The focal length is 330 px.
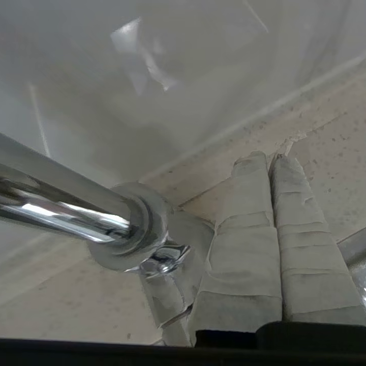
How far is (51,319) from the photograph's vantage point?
11.58 inches

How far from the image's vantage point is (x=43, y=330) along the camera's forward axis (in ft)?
0.965

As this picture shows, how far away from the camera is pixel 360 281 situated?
1.345 feet

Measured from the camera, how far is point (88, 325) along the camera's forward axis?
282 millimetres
